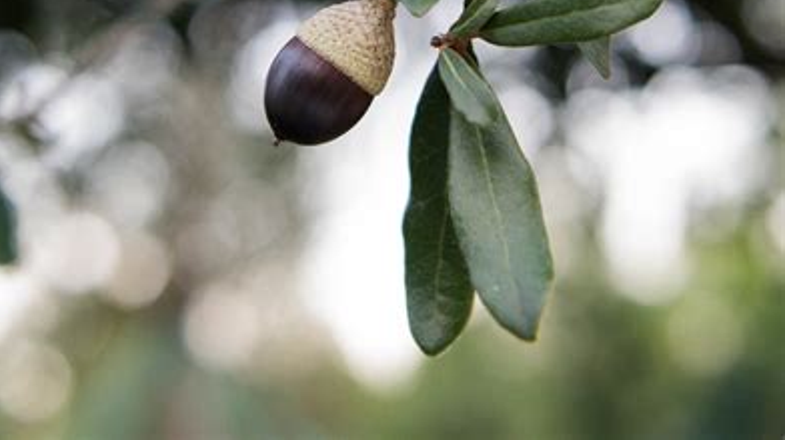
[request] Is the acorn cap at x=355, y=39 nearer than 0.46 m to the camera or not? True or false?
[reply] True
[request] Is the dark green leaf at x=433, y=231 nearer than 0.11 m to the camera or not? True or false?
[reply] False
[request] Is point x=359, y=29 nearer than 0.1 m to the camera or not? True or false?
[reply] False
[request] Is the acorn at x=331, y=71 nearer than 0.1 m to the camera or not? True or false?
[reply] False
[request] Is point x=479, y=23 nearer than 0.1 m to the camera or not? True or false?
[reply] False
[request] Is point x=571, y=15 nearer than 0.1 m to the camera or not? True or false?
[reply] False
